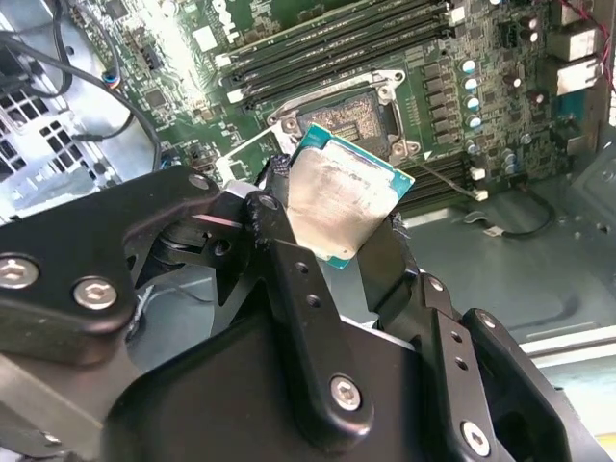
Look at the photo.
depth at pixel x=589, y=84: 23.6 centimeters.
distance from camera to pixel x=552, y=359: 19.6 centimeters.
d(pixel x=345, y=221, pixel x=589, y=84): 20.3 centimeters.
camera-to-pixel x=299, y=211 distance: 14.8 centimeters.
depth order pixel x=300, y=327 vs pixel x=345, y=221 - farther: Pixel x=345, y=221.
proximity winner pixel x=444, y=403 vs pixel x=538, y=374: Pixel x=444, y=403.
